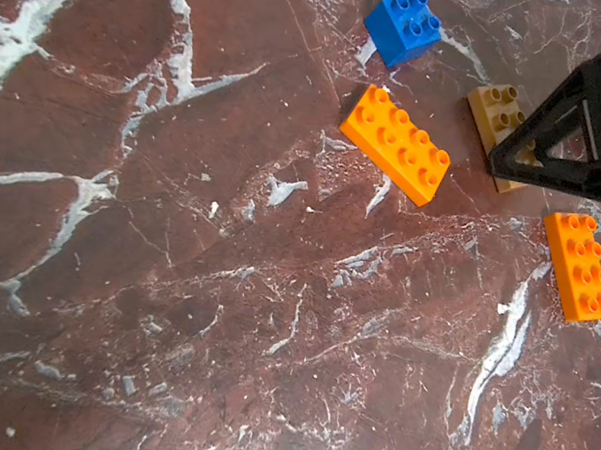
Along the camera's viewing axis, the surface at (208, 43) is 0.248 m out.
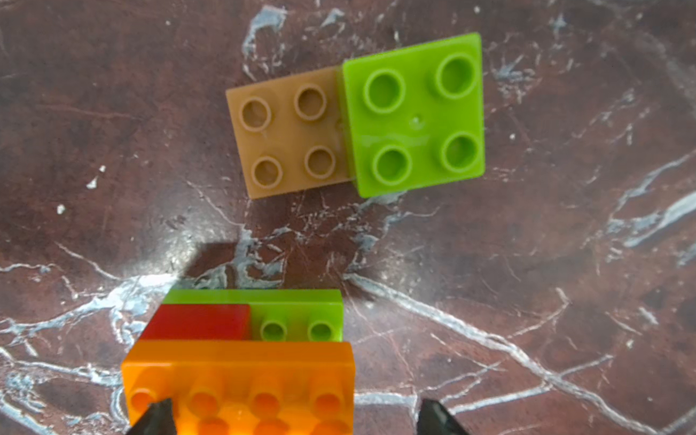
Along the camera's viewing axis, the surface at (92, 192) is 0.112 m out.
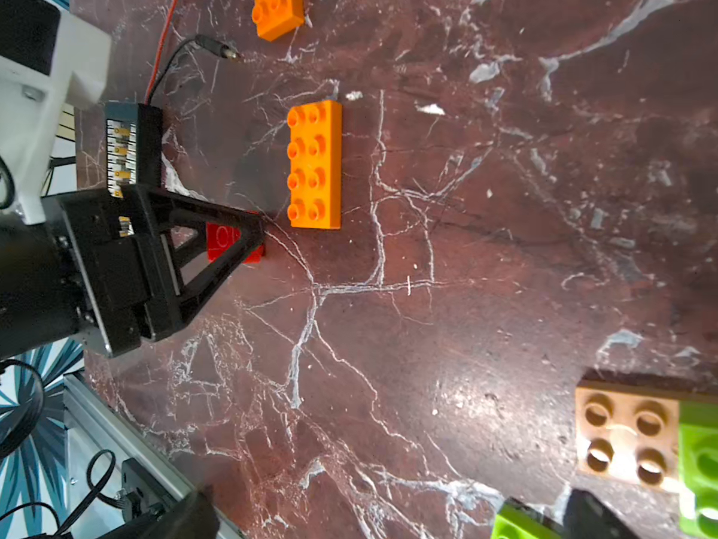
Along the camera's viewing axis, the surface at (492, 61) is 0.170 m out.
